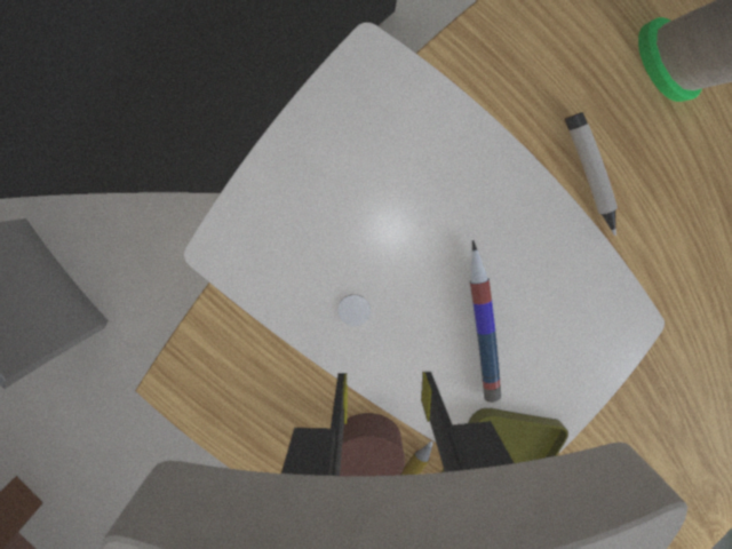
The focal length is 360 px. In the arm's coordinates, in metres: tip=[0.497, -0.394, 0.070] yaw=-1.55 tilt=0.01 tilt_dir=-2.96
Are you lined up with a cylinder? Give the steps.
Cylinder: pixel (372, 446)
Spot straight below the gripper: (375, 312)
Offset right in the picture ~ -0.004 m
Offset up in the picture ~ -0.103 m
Picture right, in the arm's axes = (cos(yaw), sin(yaw)) = (cos(-1.55), sin(-1.55)) = (0.021, -1.000)
Picture up, in the arm's axes = (-sin(yaw), cos(yaw)) = (1.000, 0.021)
Move = offset right * picture right + offset up * picture up = -0.004 * (0.021, -1.000) + (-0.103) * (1.000, 0.021) = (-0.103, 0.002) m
Goal = tip + move = (0.497, -0.394) + (-0.103, 0.002) = (0.394, -0.392) m
Length of the move = sqrt((-0.103)**2 + 0.002**2) = 0.103 m
Lined up (within 0.02 m)? 0.103 >= 0.02, so no
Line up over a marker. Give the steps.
Marker: pixel (485, 328)
Spot straight below the gripper: (375, 312)
Offset right in the picture ~ 0.085 m
Offset up in the picture ~ -0.011 m
Picture right, in the arm's axes = (cos(yaw), sin(yaw)) = (cos(-1.55), sin(-1.55)) = (0.021, -1.000)
Picture up, in the arm's axes = (-sin(yaw), cos(yaw)) = (1.000, 0.021)
Move = offset right * picture right + offset up * picture up = 0.085 * (0.021, -1.000) + (-0.011) * (1.000, 0.021) = (-0.009, -0.085) m
Goal = tip + move = (0.497, -0.394) + (-0.009, -0.085) = (0.488, -0.479) m
Length of the move = sqrt((-0.009)**2 + (-0.085)**2) = 0.085 m
Already lined up (within 0.02 m)? 0.085 >= 0.02, so no
